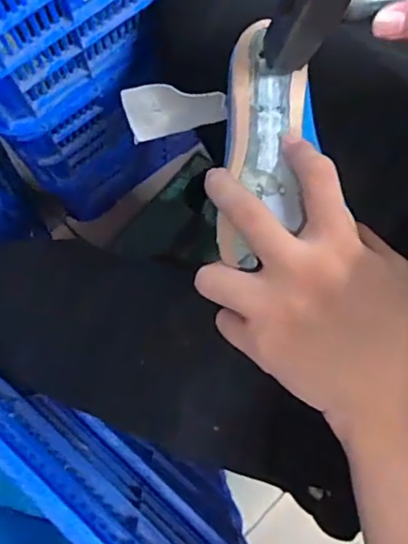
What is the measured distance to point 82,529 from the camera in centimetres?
41.2

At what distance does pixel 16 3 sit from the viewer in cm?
53.2

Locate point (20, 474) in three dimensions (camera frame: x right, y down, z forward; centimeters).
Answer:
(-13.2, 14.2, 40.5)

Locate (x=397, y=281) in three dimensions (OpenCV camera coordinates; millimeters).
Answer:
(106, 4, 319)

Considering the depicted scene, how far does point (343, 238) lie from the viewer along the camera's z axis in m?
0.315

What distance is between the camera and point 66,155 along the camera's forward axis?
0.911 m

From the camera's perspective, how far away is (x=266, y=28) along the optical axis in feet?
1.233

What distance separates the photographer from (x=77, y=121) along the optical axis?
83.4 centimetres

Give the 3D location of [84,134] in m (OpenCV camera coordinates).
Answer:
(-0.202, -0.234, 0.917)

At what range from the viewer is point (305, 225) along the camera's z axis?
1.062 feet

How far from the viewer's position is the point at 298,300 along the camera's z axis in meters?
0.310

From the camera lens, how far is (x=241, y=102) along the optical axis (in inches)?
14.58
